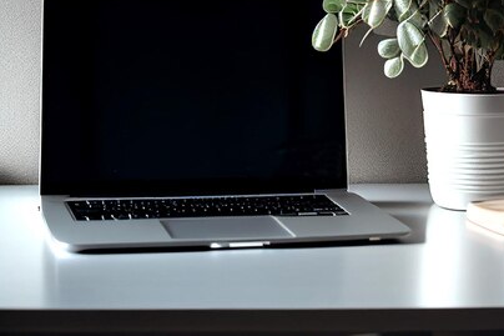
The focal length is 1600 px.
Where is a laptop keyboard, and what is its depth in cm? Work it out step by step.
Position in the image: (202, 206)
Edge pixels: (72, 209), (339, 206)
Span in the image = sqrt((339 - 72)^2 + (209 - 206)^2) = 267 px
Physical span ≈ 27.0 cm
Depth = focal length * physical span / span in the image = 1600 * 27.0 / 267 = 161.8 cm
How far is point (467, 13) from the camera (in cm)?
164.9
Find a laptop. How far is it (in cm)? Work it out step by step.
Position in the image: (195, 120)
Edge pixels: (43, 75), (407, 227)
Span in the image = sqrt((407 - 43)^2 + (227 - 75)^2) = 394 px
Physical span ≈ 42.5 cm
Depth = focal length * physical span / span in the image = 1600 * 42.5 / 394 = 172.6 cm
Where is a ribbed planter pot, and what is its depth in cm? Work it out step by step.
Position in the image: (470, 143)
Edge pixels: (450, 209), (487, 94)
Span in the image = sqrt((487 - 450)^2 + (209 - 94)^2) = 121 px
Physical span ≈ 12.6 cm
Depth = focal length * physical span / span in the image = 1600 * 12.6 / 121 = 166.6 cm
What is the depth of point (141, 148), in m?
1.713
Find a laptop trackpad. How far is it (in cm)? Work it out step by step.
Position in the image: (226, 229)
Edge pixels: (162, 225), (288, 230)
Span in the image = sqrt((288 - 162)^2 + (230 - 225)^2) = 126 px
Physical span ≈ 12.0 cm
Depth = focal length * physical span / span in the image = 1600 * 12.0 / 126 = 152.4 cm
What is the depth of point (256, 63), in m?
1.750
